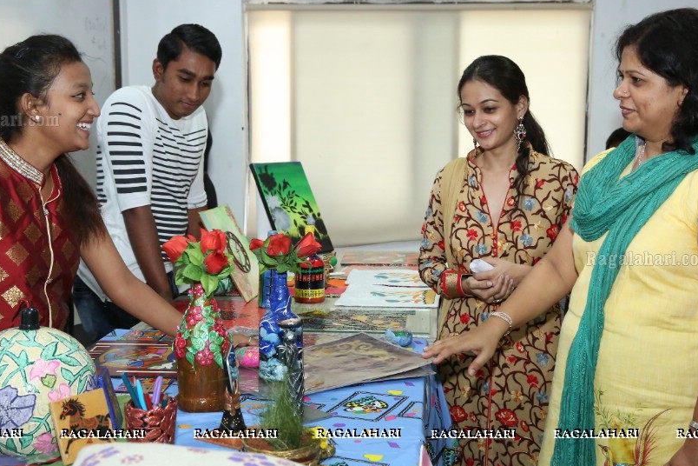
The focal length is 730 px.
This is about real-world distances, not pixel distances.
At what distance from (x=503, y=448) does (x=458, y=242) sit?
2.18ft

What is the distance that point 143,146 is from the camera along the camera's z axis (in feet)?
8.20

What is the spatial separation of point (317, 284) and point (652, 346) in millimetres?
1211

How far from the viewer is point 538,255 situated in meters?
2.27

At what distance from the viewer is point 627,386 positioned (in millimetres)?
1501

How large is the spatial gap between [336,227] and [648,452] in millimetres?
2910

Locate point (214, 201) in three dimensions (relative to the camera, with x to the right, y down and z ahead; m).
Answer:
(-0.76, -0.18, 4.11)

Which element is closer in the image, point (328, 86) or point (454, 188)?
point (454, 188)

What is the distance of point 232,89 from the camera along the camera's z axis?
4.14 meters

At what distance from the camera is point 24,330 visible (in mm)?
1186

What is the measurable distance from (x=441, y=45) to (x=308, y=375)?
286 cm

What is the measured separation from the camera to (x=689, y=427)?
141cm

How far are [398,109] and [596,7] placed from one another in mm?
1201

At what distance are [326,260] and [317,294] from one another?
490 millimetres

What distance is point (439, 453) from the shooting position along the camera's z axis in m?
2.01

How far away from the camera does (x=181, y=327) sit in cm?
141

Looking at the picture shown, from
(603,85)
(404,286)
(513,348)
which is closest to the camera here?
(513,348)

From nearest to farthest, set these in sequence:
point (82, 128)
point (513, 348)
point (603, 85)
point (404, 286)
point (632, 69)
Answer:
point (632, 69)
point (82, 128)
point (513, 348)
point (404, 286)
point (603, 85)

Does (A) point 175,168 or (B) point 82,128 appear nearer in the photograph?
(B) point 82,128

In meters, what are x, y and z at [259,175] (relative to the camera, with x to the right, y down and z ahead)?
(-0.37, -0.24, 2.98)

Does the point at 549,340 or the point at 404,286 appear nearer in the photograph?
the point at 549,340

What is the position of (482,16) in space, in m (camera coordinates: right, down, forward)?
(0.74, -1.20, 4.01)

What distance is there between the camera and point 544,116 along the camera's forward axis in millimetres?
4069
